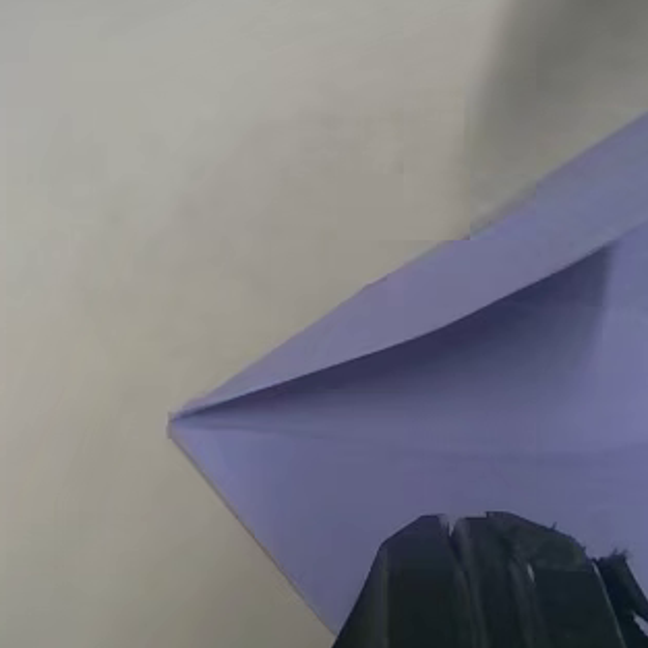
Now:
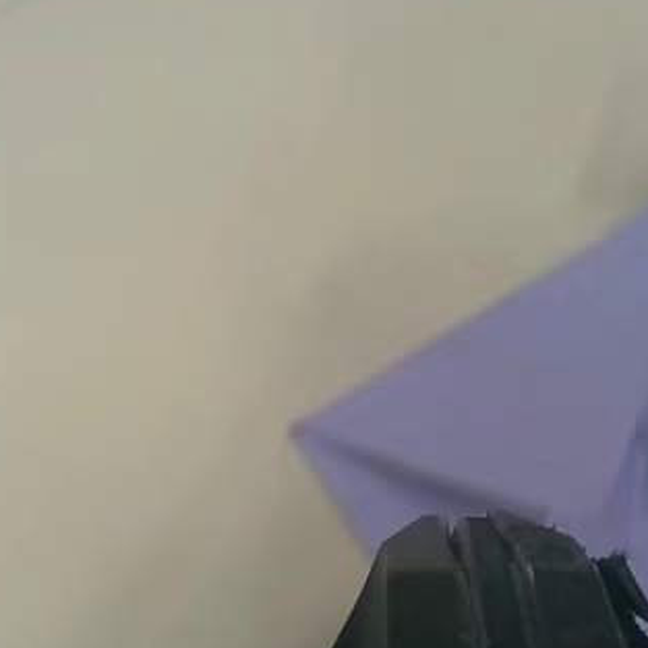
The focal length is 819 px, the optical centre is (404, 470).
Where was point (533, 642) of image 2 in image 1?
on the gripper
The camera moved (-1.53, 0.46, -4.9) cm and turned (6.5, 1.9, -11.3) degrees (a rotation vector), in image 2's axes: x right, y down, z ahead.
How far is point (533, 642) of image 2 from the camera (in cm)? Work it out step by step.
In image 1: it moves with the camera, so can't triangulate
Depth by eye ~ 6.4 cm
